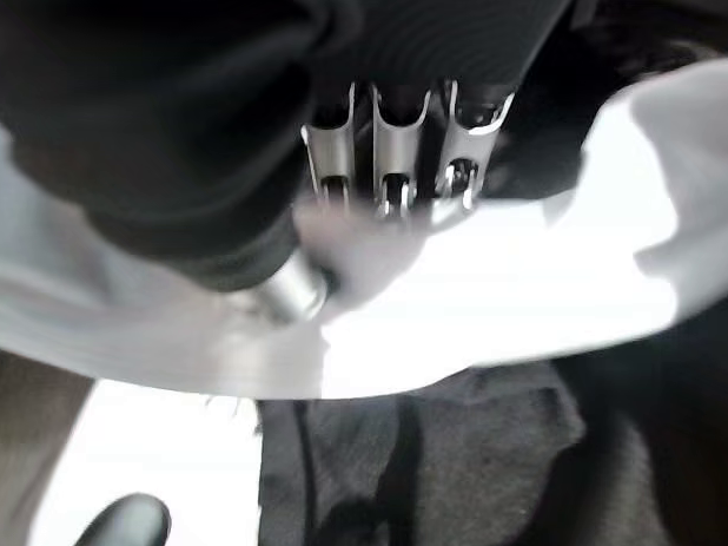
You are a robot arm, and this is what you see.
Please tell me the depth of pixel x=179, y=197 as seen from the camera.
0.053 m

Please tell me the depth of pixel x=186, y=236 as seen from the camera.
0.062 m

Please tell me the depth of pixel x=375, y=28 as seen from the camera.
0.056 m

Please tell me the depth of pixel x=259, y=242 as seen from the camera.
0.067 m

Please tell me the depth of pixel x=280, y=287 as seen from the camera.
0.084 m

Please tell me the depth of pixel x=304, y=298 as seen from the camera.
0.092 m

